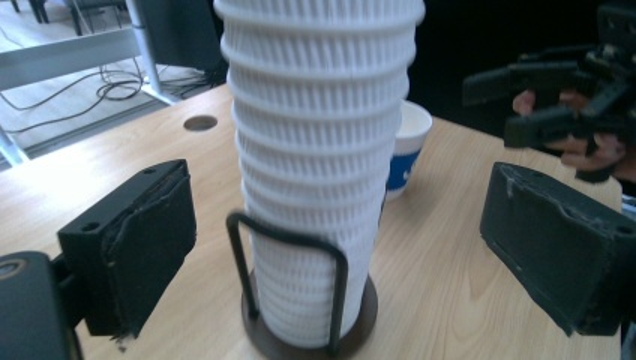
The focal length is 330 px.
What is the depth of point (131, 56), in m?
1.665
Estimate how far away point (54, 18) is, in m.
2.617
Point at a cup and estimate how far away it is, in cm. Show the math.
Pixel: (416, 125)
Edges: (401, 192), (418, 105)
Size in pixels = sqrt((418 - 401)^2 + (192 - 105)^2) = 89 px
True size: about 9.4 cm
Depth = focal length * true size / size in pixels = 330 * 9.4 / 89 = 34.9 cm
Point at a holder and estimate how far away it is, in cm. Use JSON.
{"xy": [342, 347], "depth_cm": 22.8}
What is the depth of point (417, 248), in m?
0.314
